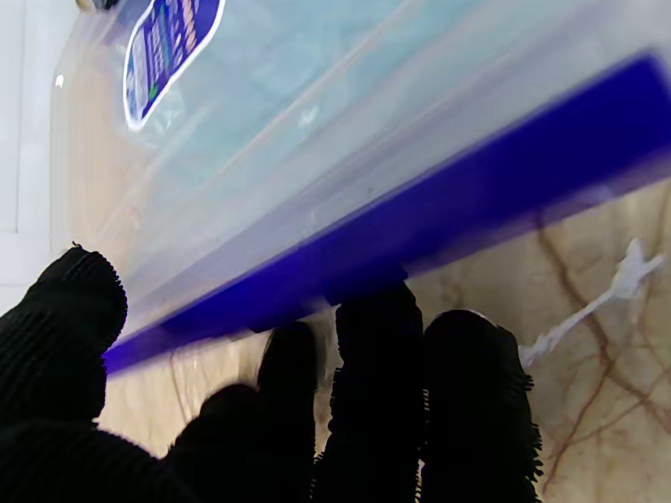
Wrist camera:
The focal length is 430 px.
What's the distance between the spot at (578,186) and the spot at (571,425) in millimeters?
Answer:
57 mm
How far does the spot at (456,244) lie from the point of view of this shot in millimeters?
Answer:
133 mm
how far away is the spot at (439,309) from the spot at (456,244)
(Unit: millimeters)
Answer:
20 mm
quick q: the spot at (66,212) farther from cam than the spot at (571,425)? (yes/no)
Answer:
yes
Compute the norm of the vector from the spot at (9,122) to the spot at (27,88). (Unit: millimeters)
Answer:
41 mm
